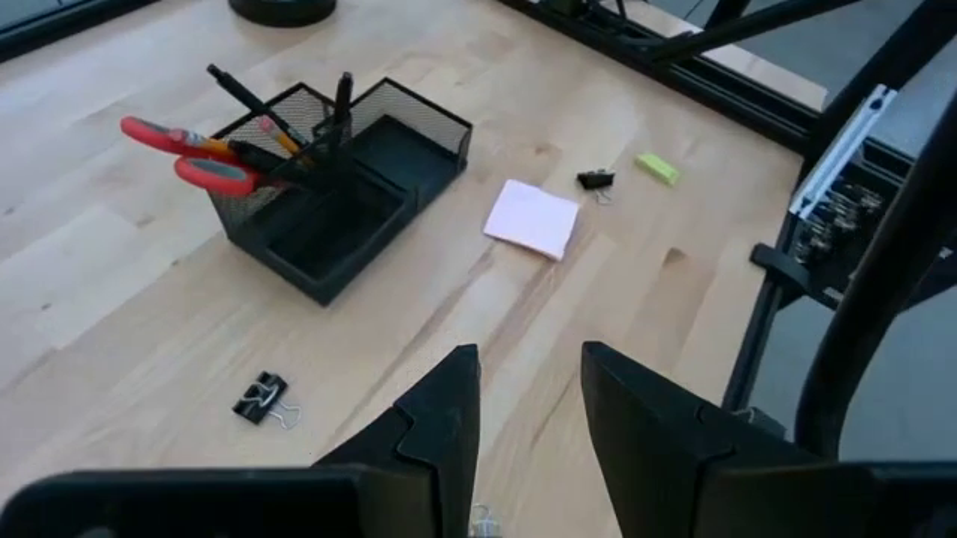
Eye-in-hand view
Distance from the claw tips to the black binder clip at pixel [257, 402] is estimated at 27.5 centimeters.
